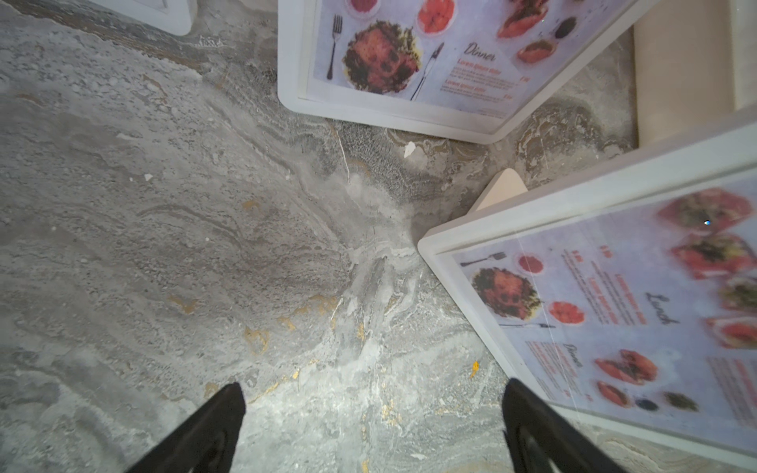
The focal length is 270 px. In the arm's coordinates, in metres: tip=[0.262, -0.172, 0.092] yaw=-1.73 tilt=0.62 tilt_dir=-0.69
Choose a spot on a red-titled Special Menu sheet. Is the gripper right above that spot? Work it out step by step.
Red-titled Special Menu sheet: pixel (619, 294)
Where the gripper would land: (329, 333)
Error right in the picture ≈ 0.113 m
Error up in the picture ≈ 0.029 m
Picture right, in the arm's axes = (cos(yaw), sin(yaw)) = (cos(-1.73), sin(-1.73)) = (-0.159, -0.987)
Picture up, in the arm's axes = (-sin(yaw), cos(yaw)) = (0.987, -0.159)
Move = error right × picture right + error up × picture up = 0.113 × (-0.159, -0.987) + 0.029 × (0.987, -0.159) = (0.011, -0.116) m
New position = tip + move = (0.262, -0.172) + (0.011, -0.116) = (0.273, -0.288) m
Length of the move = √(0.011² + (-0.116)²) = 0.117 m
Lined up (within 0.02 m)? 0.117 ≥ 0.02, so no
